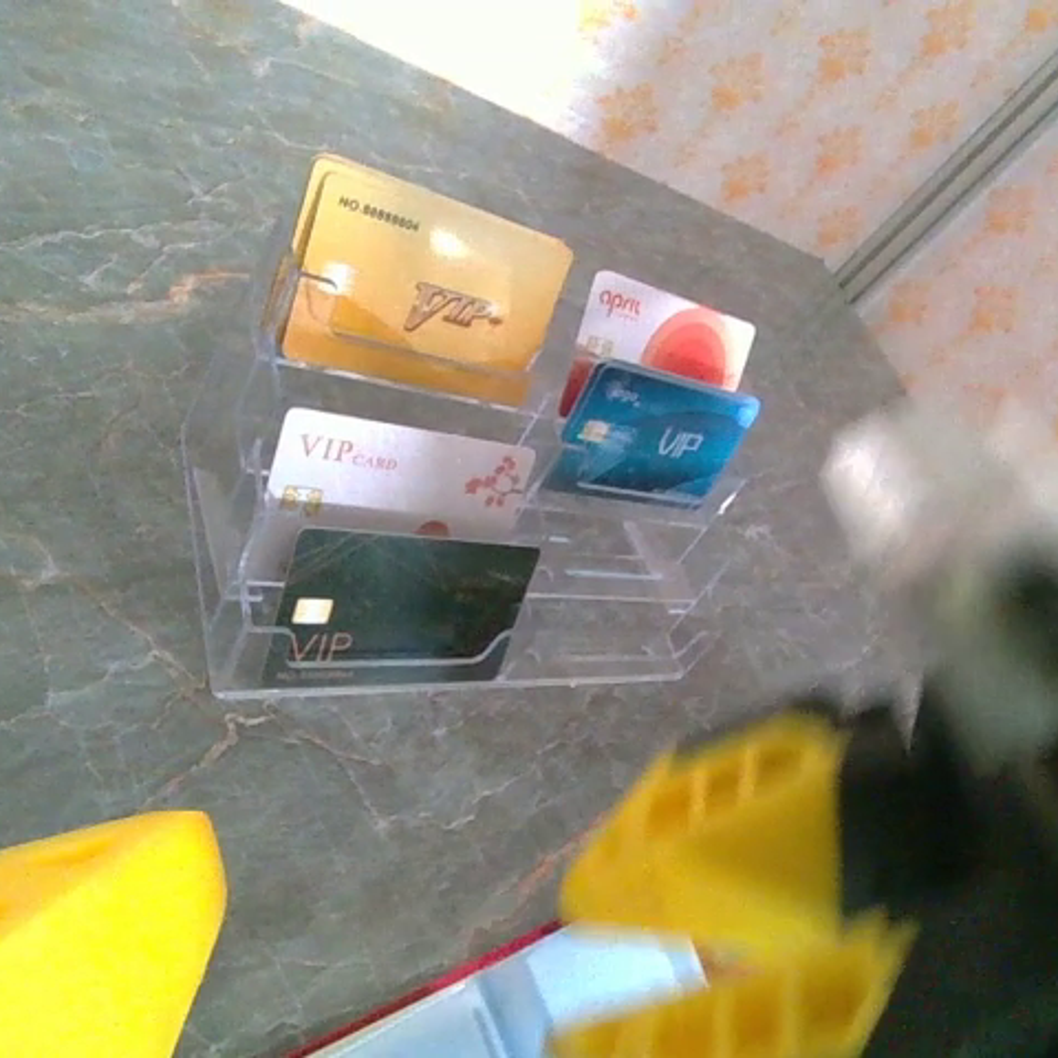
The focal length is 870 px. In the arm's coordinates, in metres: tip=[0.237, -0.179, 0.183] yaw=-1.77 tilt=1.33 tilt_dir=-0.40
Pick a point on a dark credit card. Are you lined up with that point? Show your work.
Dark credit card: pixel (404, 602)
Where the gripper would land if lowered vertically: below the image
Offset right in the image ≈ 0.012 m
Offset up in the image ≈ 0.140 m
Image right, in the arm's axes = (cos(yaw), sin(yaw)) = (cos(-1.77), sin(-1.77)) = (-0.198, -0.980)
Image up, in the arm's axes = (-sin(yaw), cos(yaw)) = (0.980, -0.198)
Move = offset right * image right + offset up * image up = 0.012 * (-0.198, -0.980) + 0.140 * (0.980, -0.198) = (0.135, -0.039) m
Goal = tip + move = (0.237, -0.179) + (0.135, -0.039) = (0.372, -0.218) m
Distance to move = sqrt(0.135^2 + (-0.039)^2) = 0.141 m
Lined up (within 0.02 m)? 0.141 >= 0.02, so no
